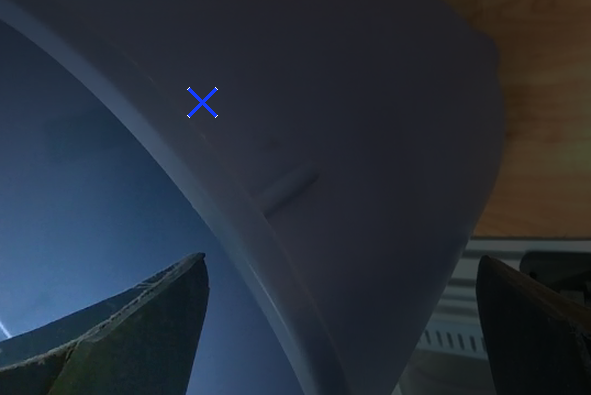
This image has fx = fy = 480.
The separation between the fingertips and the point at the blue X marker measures 65 mm.
